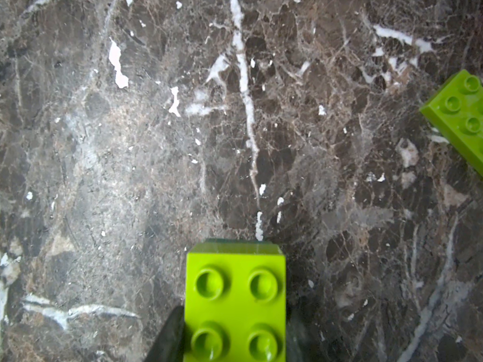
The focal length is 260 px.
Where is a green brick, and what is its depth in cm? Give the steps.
Position in the image: (233, 357)
Endpoints: (184, 317), (285, 317)
Apparent span = 285 - 184 = 101 px
Actual span ≈ 3.0 cm
Depth = focal length × actual span / apparent span = 260 × 3.0 / 101 = 7.7 cm
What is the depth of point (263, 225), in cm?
16.4
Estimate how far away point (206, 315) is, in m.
0.080
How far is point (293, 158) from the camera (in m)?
0.167
